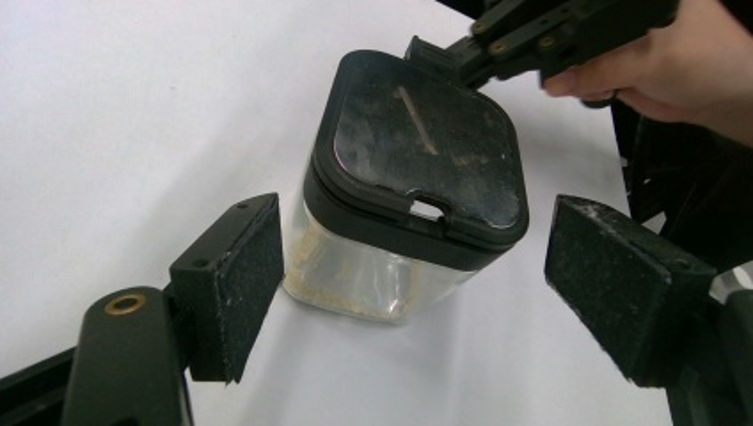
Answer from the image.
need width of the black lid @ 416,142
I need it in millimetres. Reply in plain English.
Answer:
From the image, the width of the black lid @ 416,142 is estimated at 75 mm.
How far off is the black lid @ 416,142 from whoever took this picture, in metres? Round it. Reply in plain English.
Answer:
In this image, the depth of the black lid @ 416,142 is roughly 0.13 m.
